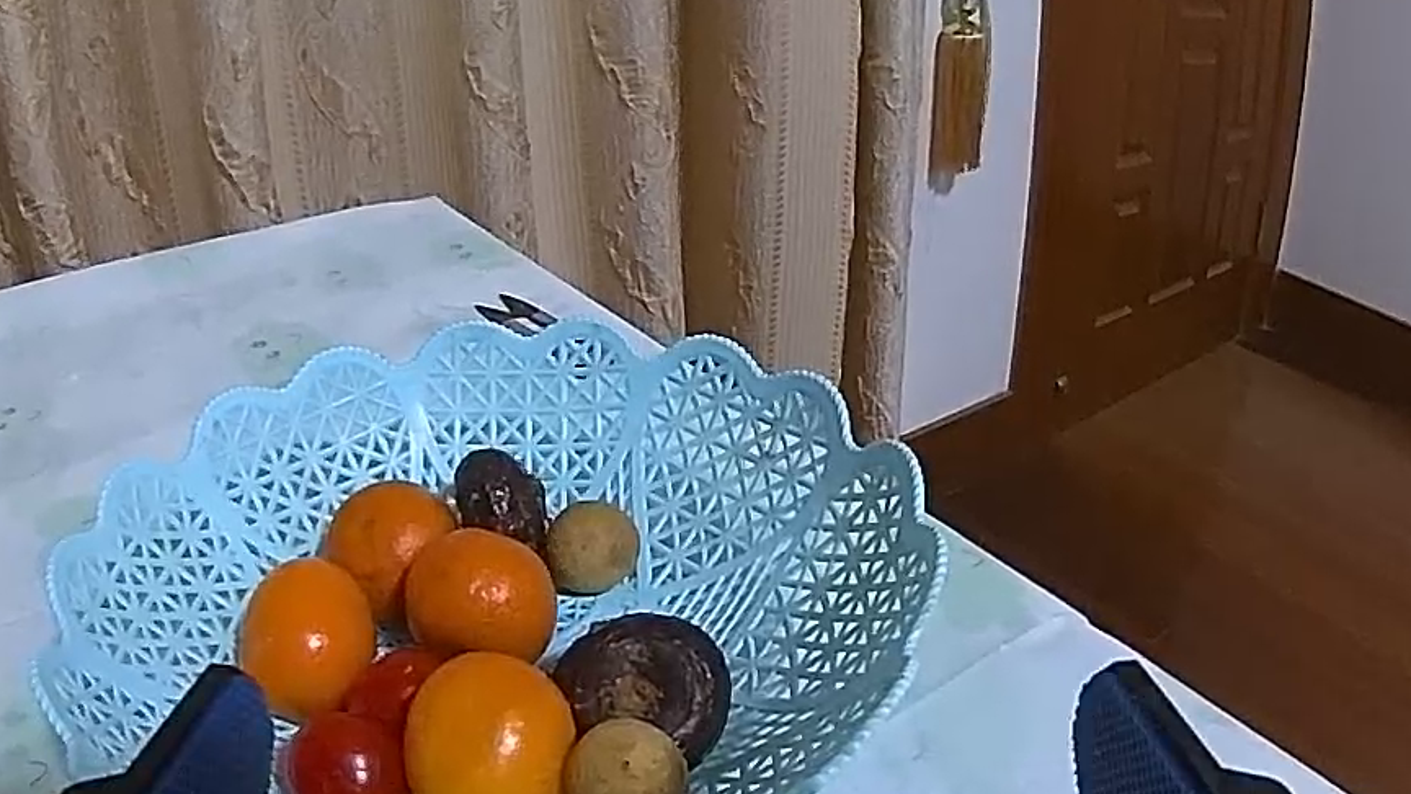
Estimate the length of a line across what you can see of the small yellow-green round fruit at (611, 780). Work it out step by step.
Actual size ≈ 2.4 cm
Opposite edges: (565, 780), (686, 780)
Size in pixels = 686 - 565 = 121 px
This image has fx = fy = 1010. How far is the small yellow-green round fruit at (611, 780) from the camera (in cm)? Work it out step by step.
Depth = focal length * actual size / size in pixels = 1010 * 2.4 / 121 = 20.0 cm
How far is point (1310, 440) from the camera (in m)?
1.732
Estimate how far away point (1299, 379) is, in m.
1.943
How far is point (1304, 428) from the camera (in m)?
1.769
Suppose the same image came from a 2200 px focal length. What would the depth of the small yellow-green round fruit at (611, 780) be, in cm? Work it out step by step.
Depth = focal length * actual size / size in pixels = 2200 * 2.4 / 121 = 43.6 cm
